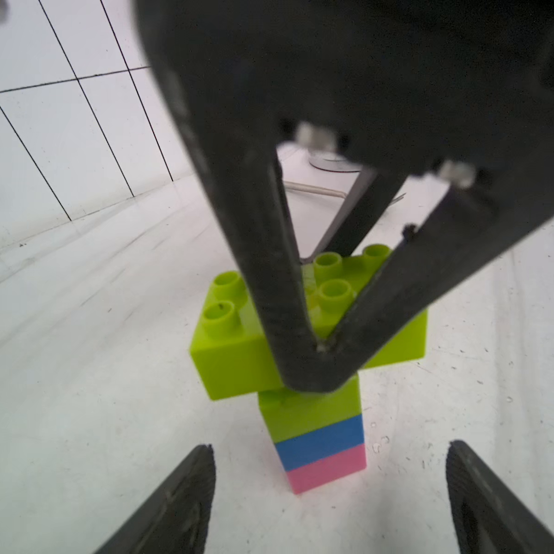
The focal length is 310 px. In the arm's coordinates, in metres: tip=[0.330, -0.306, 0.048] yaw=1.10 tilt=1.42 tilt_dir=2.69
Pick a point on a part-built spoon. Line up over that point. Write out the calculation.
Part-built spoon: pixel (315, 421)
Where the gripper would land: (335, 503)
Gap right in the image ≈ -0.002 m
Gap up in the image ≈ 0.007 m
Image right, in the arm's axes = (cos(yaw), sin(yaw)) = (cos(1.10), sin(1.10)) = (0.454, 0.891)
Image up, in the arm's axes = (-sin(yaw), cos(yaw)) = (-0.891, 0.454)
Move = gap right · image right + gap up · image up = -0.002 · (0.454, 0.891) + 0.007 · (-0.891, 0.454) = (-0.007, 0.001) m
Target = tip + move = (0.330, -0.306) + (-0.007, 0.001) = (0.323, -0.305) m
Distance to move = √((-0.007)² + 0.001²) = 0.007 m
Already lined up (within 0.02 m)? 0.007 < 0.02, so yes
